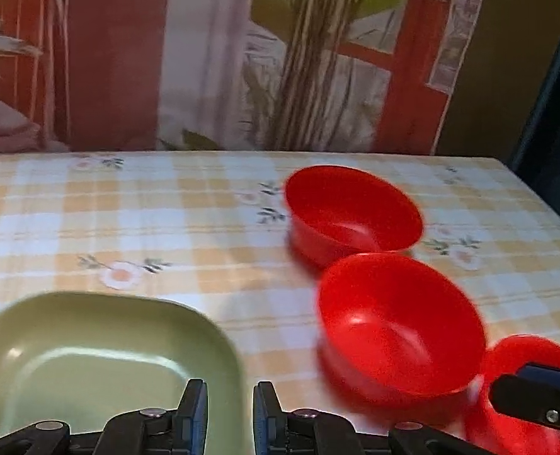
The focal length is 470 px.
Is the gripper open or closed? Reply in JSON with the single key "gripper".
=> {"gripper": "open"}
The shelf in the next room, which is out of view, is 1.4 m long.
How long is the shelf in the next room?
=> 1.4 m
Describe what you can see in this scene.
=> Three red cups or small bowls and a pale green dish sit on a table with a checked, floral-patterned covering. Black gripper parts show along the bottom and right edges. Behind the table is a backdrop in red, brown and pale tones.
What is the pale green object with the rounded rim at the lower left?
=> It is an empty dish or bowl with smooth sides.
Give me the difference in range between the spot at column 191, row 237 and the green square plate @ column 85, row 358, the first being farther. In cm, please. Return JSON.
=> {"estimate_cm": 12.4}
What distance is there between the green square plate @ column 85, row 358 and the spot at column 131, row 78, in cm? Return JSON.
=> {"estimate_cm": 34.4}
